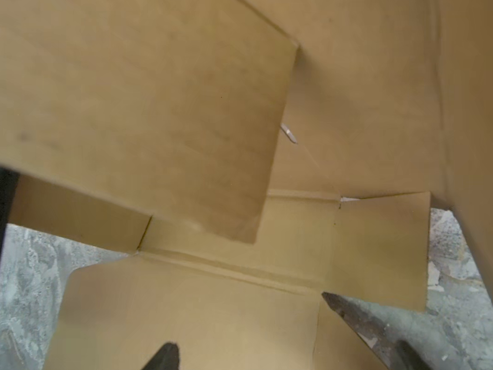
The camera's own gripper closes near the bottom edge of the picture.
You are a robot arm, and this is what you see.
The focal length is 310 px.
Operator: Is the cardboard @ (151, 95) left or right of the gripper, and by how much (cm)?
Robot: Left: 2.1 cm.
